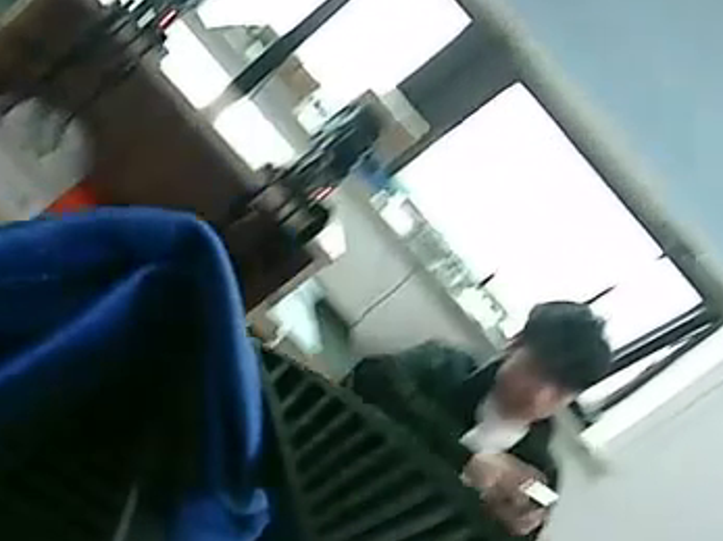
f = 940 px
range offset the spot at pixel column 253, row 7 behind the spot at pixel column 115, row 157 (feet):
2.5
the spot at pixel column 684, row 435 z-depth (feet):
8.6
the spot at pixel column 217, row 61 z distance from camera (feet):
7.9
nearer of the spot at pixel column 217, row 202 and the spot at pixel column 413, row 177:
spot at pixel column 217, row 202
